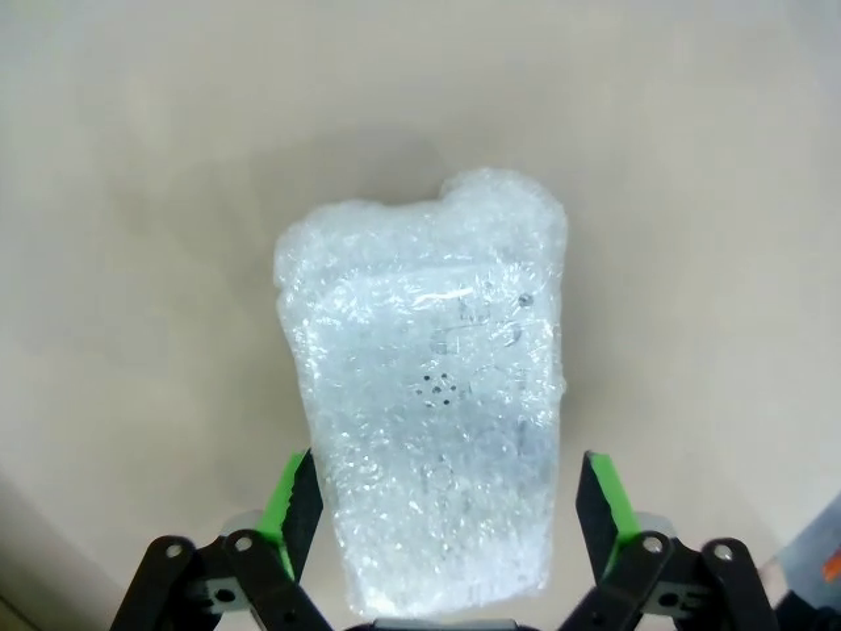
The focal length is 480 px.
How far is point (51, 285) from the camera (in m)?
0.159
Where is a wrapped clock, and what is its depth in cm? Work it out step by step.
Position in the image: (427, 396)
Endpoints: (309, 427), (561, 371)
Size in the image = √((561 − 309)² + (427 − 371)²) = 258 px
Real size ≈ 7.6 cm
Depth = focal length × real size ÷ size in the image = 480 × 7.6 ÷ 258 = 14.1 cm
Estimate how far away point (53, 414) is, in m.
0.176
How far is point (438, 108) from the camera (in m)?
0.158
